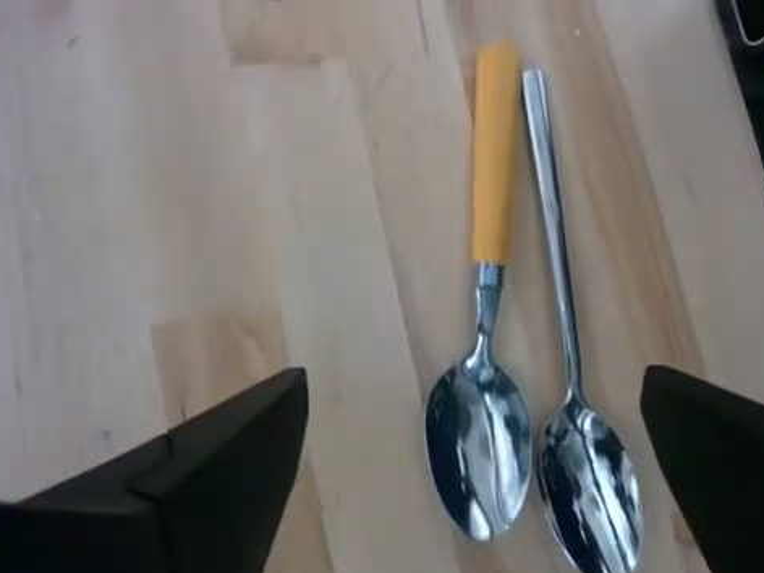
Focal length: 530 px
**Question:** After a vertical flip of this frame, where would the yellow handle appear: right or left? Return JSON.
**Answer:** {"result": "right"}

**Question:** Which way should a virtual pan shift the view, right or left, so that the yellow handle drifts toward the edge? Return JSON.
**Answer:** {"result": "left"}

